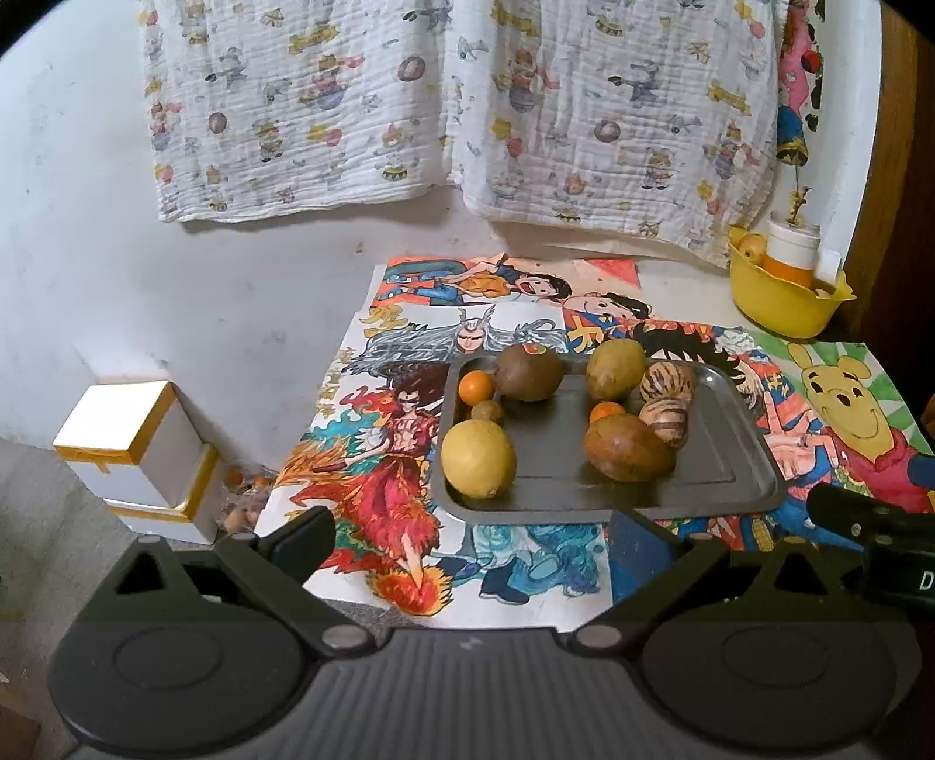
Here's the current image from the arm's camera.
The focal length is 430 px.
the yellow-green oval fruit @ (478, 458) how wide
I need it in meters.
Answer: 0.053 meters
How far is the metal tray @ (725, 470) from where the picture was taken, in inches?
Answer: 13.4 inches
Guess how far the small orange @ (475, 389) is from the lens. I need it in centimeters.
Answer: 39.0 centimeters
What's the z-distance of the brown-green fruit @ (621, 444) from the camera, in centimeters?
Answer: 31.6 centimeters
